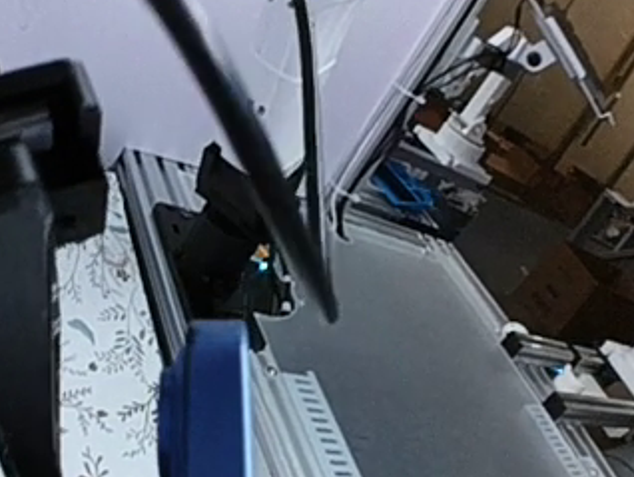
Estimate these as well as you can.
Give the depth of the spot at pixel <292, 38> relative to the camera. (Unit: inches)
Roughly 17.5 inches from the viewpoint.

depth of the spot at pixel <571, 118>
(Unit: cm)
Around 479.3 centimetres.

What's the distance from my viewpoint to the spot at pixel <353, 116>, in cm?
Approximately 85.6 centimetres.

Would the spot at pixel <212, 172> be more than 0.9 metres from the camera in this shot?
No.

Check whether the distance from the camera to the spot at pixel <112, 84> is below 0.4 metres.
No.

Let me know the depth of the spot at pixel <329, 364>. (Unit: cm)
Its depth is about 63.4 centimetres.

